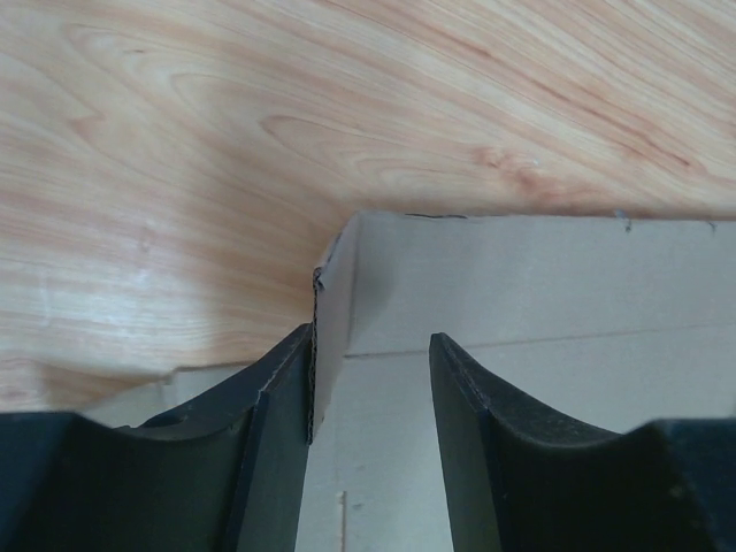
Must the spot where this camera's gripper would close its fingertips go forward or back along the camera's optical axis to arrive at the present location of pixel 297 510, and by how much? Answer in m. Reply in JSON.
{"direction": "back", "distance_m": 0.033}

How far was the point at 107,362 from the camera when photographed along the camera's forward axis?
154mm

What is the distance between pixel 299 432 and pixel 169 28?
132mm

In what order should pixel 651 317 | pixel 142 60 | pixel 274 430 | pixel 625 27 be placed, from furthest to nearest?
1. pixel 651 317
2. pixel 625 27
3. pixel 142 60
4. pixel 274 430

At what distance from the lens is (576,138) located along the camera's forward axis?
19.9 cm

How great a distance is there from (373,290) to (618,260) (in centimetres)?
12.4

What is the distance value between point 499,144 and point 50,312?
7.01 inches

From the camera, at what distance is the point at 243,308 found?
6.53 inches

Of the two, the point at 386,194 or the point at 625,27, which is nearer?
the point at 386,194

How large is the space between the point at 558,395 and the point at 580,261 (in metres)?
0.07

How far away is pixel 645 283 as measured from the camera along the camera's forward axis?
224 mm

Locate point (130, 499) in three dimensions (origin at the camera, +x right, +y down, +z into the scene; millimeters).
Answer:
(-24, 22, 44)

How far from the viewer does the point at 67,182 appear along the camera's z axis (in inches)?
5.57

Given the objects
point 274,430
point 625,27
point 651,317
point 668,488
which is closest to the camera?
point 668,488

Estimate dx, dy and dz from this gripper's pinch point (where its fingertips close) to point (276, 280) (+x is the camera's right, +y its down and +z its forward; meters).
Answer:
(-0.036, -0.019, 0.019)

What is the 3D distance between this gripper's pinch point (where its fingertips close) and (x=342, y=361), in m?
0.04

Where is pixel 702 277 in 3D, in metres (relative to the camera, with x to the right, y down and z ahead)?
(0.173, -0.001, 0.235)

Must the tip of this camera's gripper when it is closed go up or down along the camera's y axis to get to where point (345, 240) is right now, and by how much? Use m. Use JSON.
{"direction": "up", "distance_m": 0.034}

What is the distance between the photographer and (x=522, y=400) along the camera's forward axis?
0.288 feet

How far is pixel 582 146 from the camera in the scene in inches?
7.92

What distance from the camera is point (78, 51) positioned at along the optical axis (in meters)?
0.14

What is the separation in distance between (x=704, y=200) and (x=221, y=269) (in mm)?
240

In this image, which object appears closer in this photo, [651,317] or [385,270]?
[385,270]

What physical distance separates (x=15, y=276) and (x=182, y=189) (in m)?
0.06

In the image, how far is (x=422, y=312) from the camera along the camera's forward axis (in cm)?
18.9

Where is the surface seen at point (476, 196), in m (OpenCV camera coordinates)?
(0.043, -0.035, 0.189)

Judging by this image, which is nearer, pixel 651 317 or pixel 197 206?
pixel 197 206
